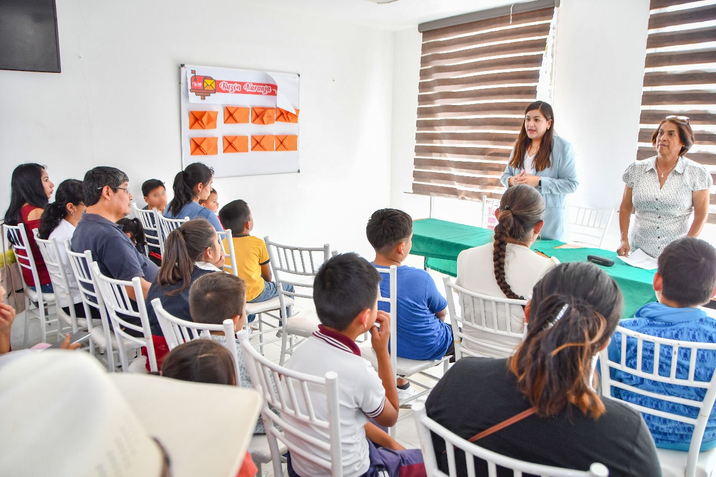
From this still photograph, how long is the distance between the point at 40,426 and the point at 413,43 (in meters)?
5.53

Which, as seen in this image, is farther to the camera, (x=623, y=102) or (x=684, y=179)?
(x=623, y=102)

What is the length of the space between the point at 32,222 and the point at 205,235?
1621 mm

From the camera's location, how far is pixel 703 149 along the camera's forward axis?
11.2ft

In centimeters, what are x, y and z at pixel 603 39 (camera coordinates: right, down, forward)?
(197, -159, 383)

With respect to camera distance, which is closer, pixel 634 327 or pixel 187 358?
pixel 187 358

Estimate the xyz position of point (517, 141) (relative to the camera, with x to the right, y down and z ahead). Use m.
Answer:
(1.17, -0.71, 3.51)

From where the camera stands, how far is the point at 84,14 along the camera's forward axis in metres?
3.51

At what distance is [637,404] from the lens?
1.52 m

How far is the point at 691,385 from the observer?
1.35m

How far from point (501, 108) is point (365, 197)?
1.88 metres

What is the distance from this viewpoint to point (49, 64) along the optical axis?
335 centimetres

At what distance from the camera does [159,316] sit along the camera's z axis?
1624 millimetres

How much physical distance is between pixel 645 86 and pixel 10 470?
4.25 metres

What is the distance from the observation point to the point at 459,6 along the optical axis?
14.7 ft

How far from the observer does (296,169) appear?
16.3 feet

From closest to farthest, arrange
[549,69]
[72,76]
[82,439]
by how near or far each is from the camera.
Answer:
[82,439] → [72,76] → [549,69]

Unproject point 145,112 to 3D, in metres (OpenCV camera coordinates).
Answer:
(-1.73, -1.03, 3.90)

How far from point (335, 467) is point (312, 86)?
4.35 meters

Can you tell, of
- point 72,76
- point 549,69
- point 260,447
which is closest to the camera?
point 260,447

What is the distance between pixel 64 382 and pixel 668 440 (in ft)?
5.48

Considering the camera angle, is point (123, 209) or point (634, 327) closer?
point (634, 327)

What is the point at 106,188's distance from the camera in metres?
2.43
